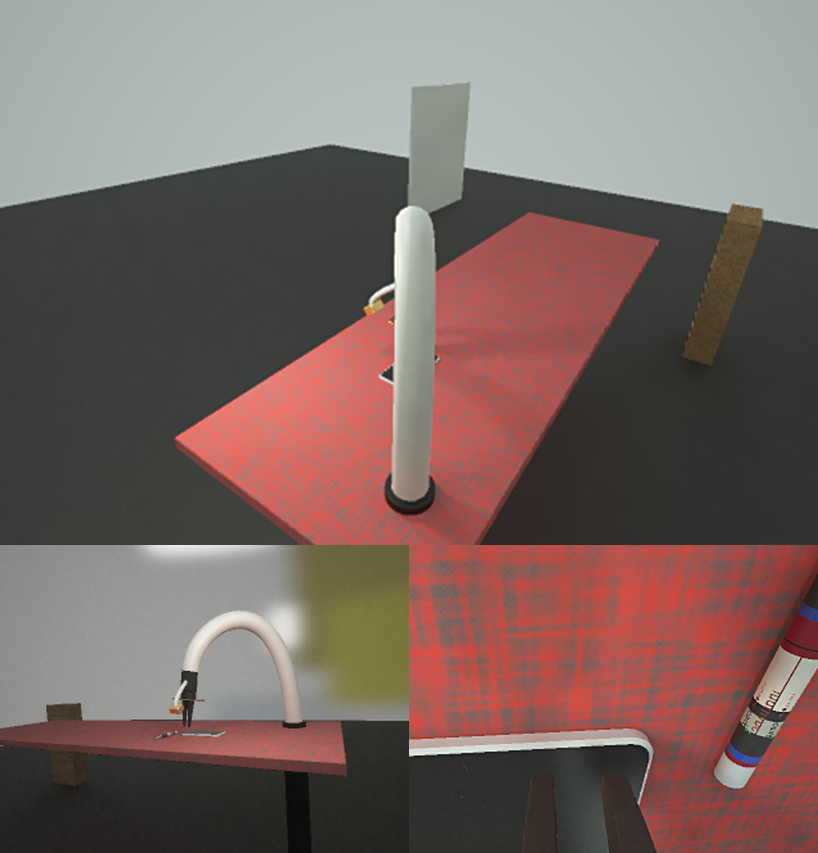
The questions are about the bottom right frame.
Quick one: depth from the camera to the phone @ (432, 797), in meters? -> 0.13
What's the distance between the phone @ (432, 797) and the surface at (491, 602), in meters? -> 0.08
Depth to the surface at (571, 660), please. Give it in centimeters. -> 12
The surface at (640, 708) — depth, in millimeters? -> 140
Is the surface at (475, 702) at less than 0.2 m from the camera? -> yes
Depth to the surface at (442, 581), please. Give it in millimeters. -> 92
